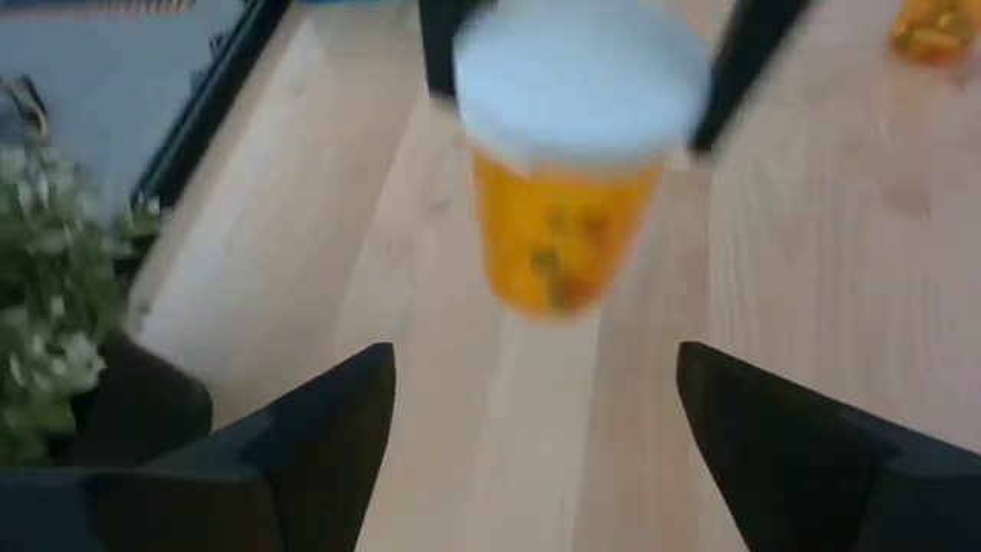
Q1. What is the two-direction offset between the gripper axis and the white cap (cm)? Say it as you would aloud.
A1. Right one centimetre, then up six centimetres.

